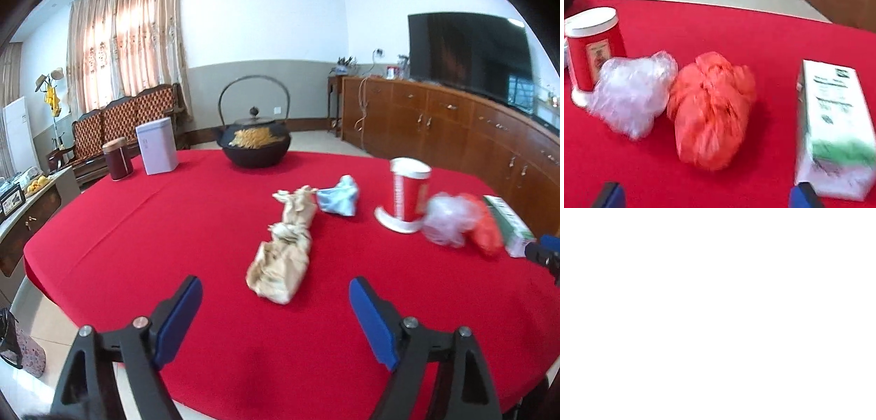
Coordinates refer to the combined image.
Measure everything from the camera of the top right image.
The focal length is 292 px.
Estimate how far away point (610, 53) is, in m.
0.252
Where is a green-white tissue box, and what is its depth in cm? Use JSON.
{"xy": [836, 125], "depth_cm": 19.7}
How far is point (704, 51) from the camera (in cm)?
35.0
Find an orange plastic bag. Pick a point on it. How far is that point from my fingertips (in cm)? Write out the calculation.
Where the fingertips would meet: at (710, 191), depth ≈ 12.9 cm
Orange plastic bag: at (710, 110), depth ≈ 20.6 cm
Forward = object depth − fingertip depth = 20.6 − 12.9 = 7.7 cm
Right of the fingertips ≈ 0.1 cm
Down from the fingertips ≈ -3.6 cm
Distance = √(forward² + right² + down²) = √(7.7² + 0.1² + (-3.6)²) = 8.5 cm
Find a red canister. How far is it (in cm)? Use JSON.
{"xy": [594, 53], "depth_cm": 24.3}
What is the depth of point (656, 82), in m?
0.219
